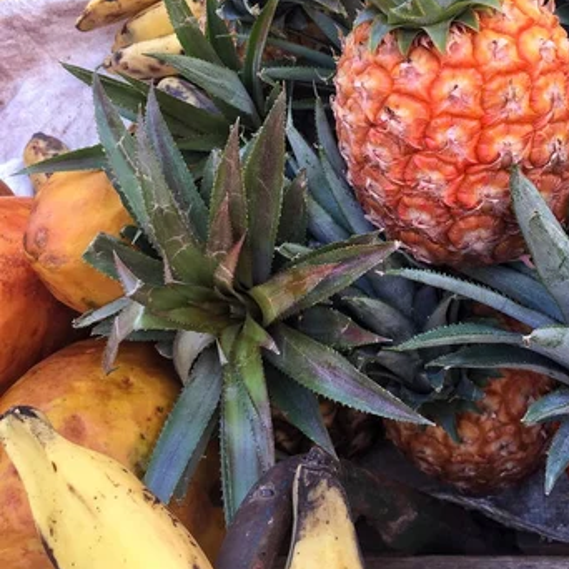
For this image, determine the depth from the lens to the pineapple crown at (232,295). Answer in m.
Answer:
Approx. 0.57m
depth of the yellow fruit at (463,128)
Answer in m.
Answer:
Approx. 0.54m
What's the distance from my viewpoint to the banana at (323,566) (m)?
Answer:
Approx. 0.48m
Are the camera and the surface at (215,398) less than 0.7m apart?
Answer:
Yes
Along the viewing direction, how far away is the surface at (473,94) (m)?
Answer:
Approx. 0.54m
